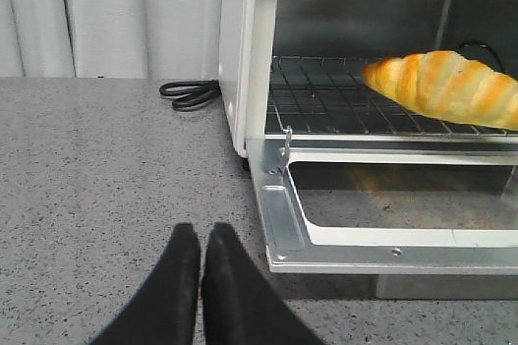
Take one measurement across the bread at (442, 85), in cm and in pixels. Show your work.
True size: about 5.9 cm
Endpoints: (435, 117), (451, 51)
Apparent size = sqrt((451 - 435)^2 + (117 - 51)^2) = 68 px
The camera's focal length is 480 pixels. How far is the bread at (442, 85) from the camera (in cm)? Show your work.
Distance from the camera = focal length * true size / apparent size = 480 * 5.9 / 68 = 41.6 cm
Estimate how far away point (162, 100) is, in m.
0.638
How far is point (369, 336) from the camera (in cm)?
29.9
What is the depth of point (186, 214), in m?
0.409
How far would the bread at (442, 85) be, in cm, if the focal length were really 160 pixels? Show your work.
Distance from the camera = focal length * true size / apparent size = 160 * 5.9 / 68 = 13.9 cm
